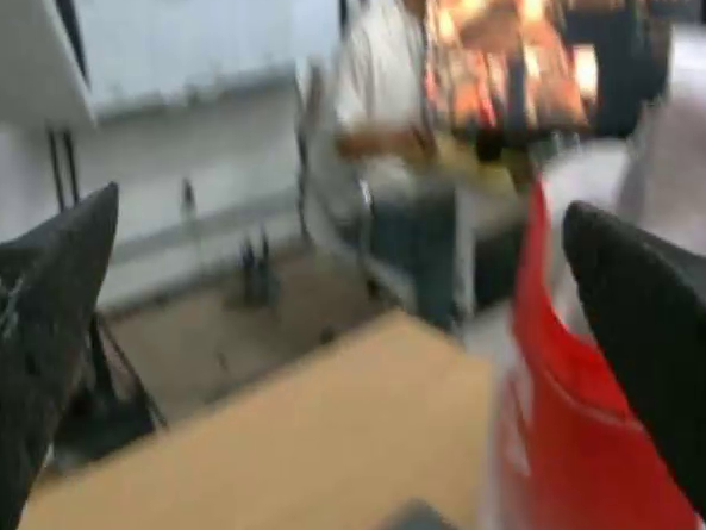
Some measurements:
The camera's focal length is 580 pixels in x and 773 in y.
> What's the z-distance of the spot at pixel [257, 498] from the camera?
0.57 meters
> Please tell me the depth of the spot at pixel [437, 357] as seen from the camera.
0.76 meters
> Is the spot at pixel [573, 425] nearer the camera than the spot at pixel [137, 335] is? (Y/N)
Y
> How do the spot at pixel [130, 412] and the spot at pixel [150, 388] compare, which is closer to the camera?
The spot at pixel [130, 412]
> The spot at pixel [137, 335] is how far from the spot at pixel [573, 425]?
2.52 meters
